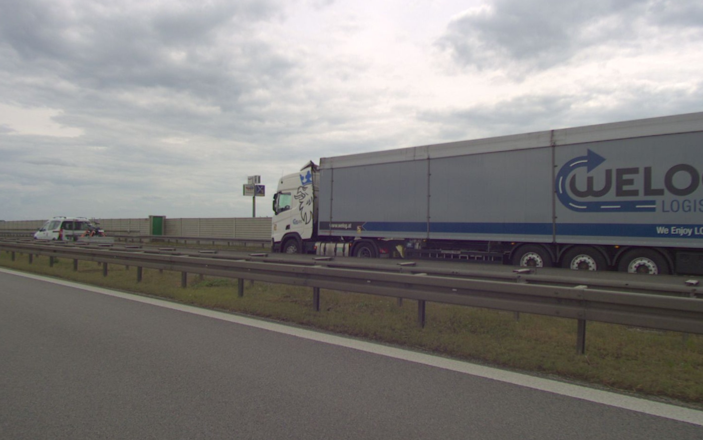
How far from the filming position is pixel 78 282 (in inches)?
473

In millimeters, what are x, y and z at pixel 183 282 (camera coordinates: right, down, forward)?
(-3913, 1422, 11656)

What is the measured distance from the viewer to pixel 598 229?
12131 millimetres

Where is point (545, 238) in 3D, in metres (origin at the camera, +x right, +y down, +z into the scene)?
(5.04, 0.46, 12.97)

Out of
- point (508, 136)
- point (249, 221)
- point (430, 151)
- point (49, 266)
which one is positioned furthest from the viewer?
point (249, 221)

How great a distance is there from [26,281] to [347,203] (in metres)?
9.67

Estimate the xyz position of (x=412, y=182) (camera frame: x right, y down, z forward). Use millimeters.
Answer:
(1940, -1164, 15774)

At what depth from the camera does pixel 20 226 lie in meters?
69.0

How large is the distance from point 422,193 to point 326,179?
173 inches

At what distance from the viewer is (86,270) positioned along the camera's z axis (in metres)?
14.7

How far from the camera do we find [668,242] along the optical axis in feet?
36.8

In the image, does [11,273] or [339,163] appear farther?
[339,163]

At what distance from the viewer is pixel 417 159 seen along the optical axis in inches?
615

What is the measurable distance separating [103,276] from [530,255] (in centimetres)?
1265

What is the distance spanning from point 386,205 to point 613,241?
22.6ft

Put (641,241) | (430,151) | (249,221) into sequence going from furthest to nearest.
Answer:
(249,221) → (430,151) → (641,241)

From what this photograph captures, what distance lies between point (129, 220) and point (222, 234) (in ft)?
46.9

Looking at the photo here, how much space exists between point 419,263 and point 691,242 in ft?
22.2

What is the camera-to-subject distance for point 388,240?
63.7ft

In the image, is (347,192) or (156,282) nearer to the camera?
(156,282)

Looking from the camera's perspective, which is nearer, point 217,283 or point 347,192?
point 217,283

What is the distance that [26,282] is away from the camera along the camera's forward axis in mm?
12262

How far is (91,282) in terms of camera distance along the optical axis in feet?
39.0
